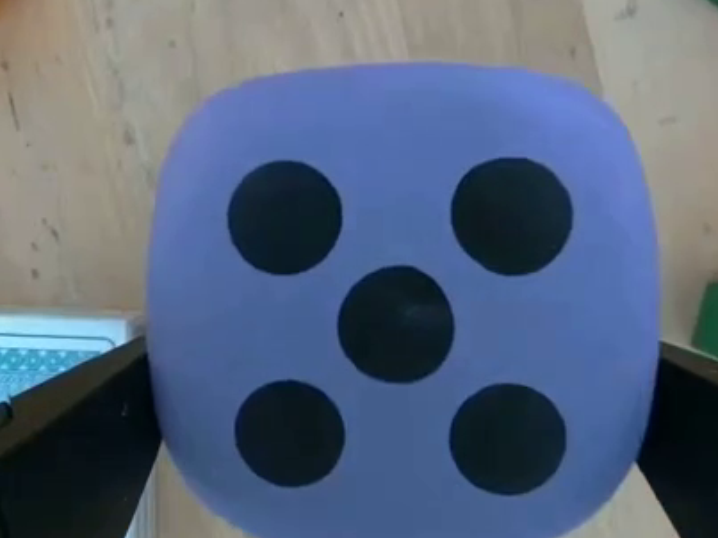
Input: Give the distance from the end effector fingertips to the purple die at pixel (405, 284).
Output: Something like 0.030 meters.
